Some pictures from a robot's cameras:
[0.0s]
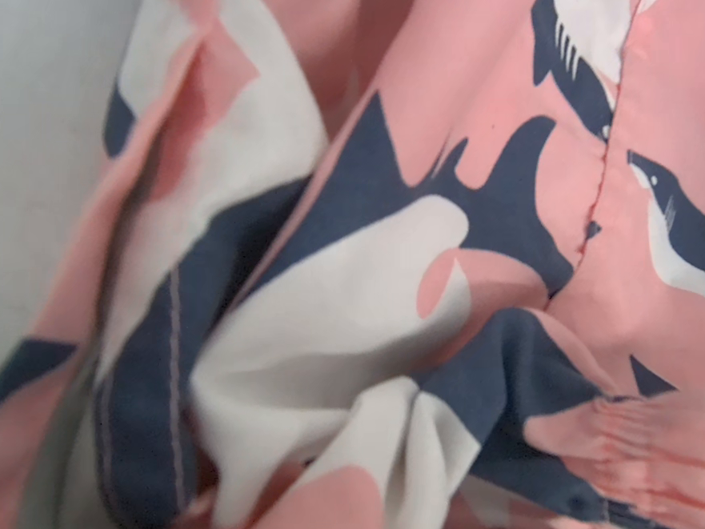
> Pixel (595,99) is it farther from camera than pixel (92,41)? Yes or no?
Yes
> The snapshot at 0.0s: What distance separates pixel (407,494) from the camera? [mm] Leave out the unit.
81
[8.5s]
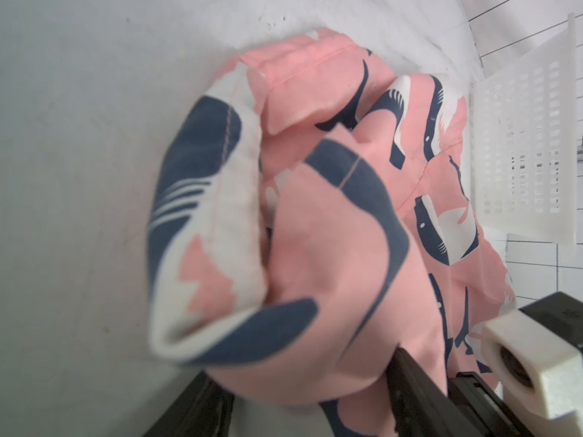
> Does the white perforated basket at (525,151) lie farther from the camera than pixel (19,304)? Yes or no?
Yes
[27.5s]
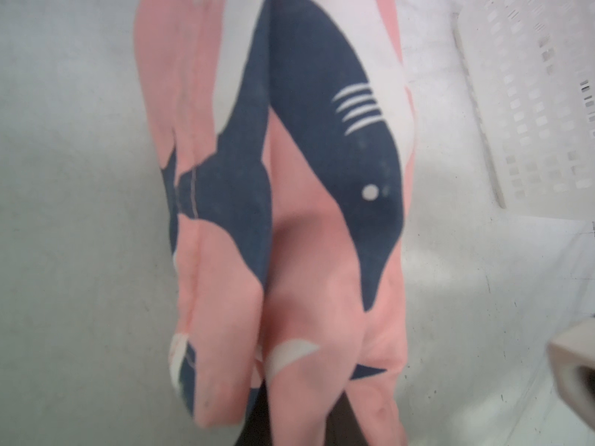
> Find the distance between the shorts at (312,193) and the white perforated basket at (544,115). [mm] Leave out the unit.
261
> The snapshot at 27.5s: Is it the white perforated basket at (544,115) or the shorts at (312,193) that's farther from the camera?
white perforated basket
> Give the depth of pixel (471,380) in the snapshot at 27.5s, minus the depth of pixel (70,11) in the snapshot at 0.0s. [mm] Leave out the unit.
108
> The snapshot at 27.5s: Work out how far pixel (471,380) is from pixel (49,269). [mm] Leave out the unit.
256
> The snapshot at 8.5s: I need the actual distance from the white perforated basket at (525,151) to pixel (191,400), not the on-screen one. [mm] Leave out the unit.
432
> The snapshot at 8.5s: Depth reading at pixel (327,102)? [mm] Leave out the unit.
99
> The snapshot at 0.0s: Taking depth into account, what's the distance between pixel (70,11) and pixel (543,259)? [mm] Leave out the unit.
101
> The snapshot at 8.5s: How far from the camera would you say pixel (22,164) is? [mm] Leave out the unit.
62
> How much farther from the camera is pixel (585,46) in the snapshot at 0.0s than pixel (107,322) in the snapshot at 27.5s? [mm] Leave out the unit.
48
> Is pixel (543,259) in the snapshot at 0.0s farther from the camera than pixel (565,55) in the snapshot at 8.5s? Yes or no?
No
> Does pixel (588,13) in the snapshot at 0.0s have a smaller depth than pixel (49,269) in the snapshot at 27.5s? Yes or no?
No
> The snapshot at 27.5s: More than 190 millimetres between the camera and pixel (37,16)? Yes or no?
No
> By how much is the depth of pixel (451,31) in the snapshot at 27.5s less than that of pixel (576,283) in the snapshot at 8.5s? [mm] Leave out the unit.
274
